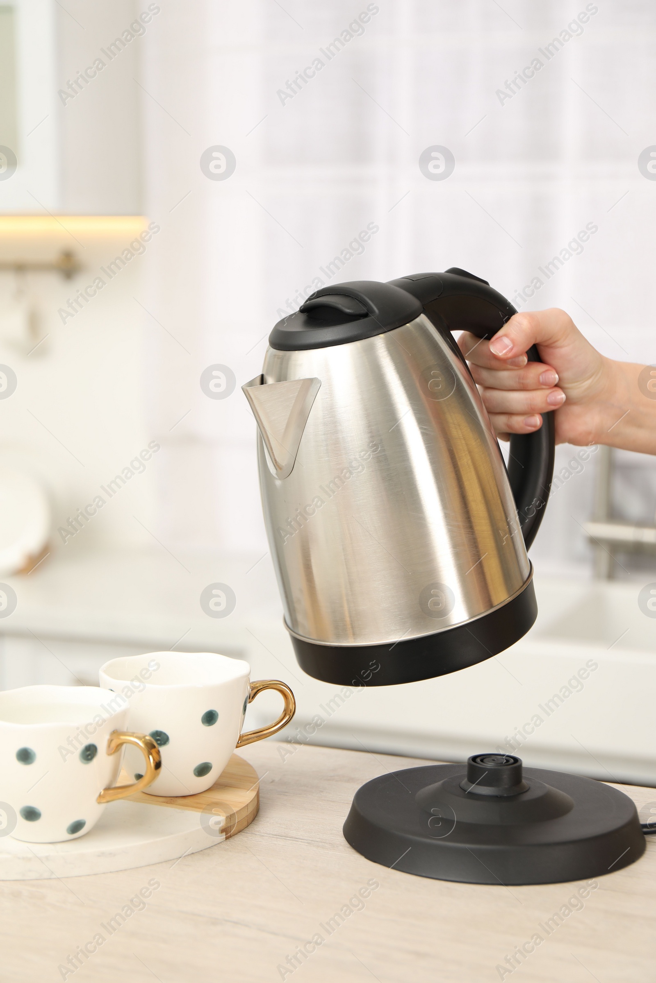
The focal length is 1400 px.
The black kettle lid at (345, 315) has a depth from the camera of 0.776 m.
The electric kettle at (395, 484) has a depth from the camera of 0.760 m.
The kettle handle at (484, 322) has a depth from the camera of 0.859 m.
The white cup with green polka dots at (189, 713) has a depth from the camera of 0.803 m.
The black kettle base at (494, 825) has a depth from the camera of 0.759 m.
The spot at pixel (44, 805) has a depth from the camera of 0.756 m.
